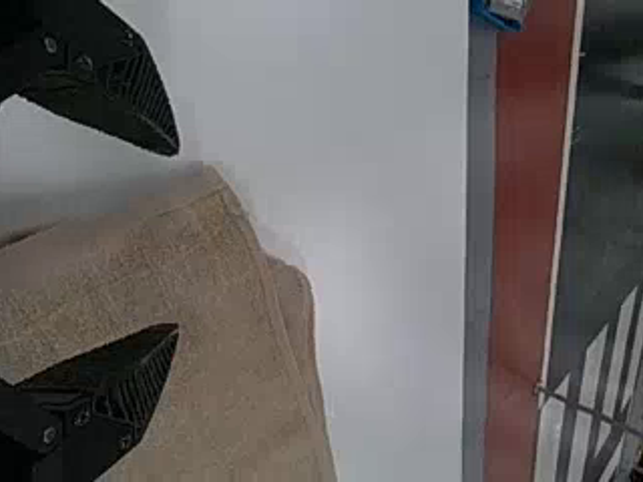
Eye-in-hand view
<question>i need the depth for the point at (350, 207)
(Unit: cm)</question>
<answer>36.7</answer>
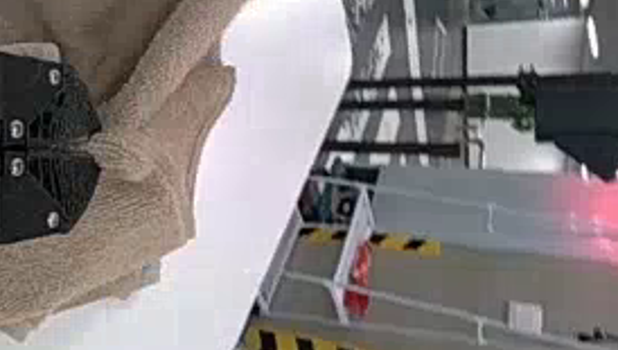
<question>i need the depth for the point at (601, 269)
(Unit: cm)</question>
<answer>219.0</answer>
